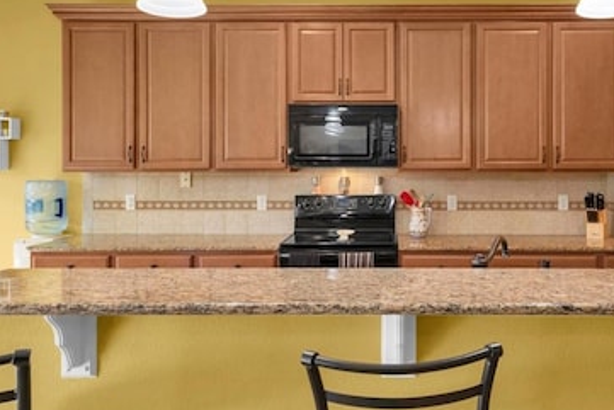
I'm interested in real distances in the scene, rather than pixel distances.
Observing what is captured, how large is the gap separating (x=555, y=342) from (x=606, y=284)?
232 millimetres

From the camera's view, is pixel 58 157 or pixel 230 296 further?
pixel 58 157

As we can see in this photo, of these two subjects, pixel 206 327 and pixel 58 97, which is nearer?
pixel 206 327

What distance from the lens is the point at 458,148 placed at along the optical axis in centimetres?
368

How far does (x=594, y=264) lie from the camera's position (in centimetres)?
331

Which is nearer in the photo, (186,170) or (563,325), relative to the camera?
(563,325)

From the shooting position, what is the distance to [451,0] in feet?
12.6

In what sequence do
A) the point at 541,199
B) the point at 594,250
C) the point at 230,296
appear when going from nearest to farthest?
the point at 230,296, the point at 594,250, the point at 541,199

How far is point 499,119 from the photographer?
142 inches

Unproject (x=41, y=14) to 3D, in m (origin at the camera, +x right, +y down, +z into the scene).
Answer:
(-1.85, -1.36, 4.33)

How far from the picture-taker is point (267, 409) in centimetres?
181

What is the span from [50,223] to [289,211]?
5.26 ft

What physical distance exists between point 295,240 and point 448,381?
214 cm

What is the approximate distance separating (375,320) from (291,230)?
249 cm

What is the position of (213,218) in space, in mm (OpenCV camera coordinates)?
(-642, 88, 4276)

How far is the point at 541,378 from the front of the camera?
5.48 ft

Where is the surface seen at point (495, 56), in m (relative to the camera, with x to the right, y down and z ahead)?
(1.23, -0.96, 3.58)

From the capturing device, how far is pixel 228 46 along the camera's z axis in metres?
3.85

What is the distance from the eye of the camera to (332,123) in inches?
147

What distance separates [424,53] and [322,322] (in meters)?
2.42

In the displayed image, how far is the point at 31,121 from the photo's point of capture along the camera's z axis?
14.4 ft

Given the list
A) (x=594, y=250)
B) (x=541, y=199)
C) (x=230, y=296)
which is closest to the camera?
(x=230, y=296)

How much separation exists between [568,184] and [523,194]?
0.33 m
